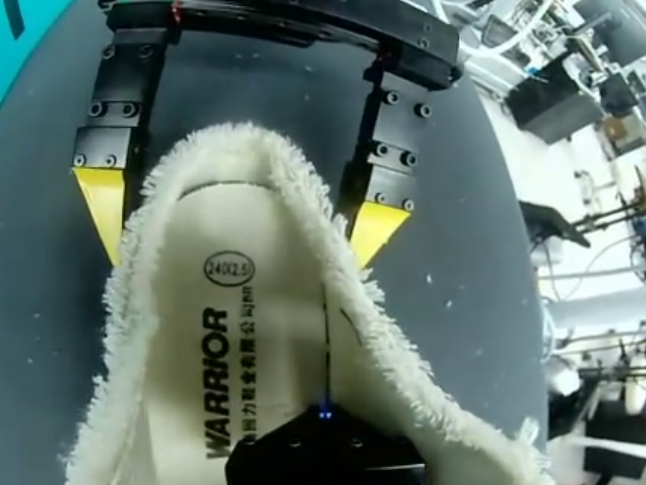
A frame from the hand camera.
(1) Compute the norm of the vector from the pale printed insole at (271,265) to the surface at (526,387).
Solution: Straight line: 19.8 centimeters.
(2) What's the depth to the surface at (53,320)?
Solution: It's 9.3 centimeters away.
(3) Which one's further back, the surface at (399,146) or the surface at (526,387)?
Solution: I think the surface at (526,387).
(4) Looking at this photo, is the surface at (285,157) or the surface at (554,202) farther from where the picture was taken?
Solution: It would be the surface at (554,202).
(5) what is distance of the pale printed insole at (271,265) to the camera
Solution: Close to 10.6 centimeters.
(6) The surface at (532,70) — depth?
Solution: Close to 144.9 centimeters.
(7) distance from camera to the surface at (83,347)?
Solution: It's 9.5 centimeters away.
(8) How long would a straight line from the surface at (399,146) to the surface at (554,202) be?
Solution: I'd say 229.3 centimeters.
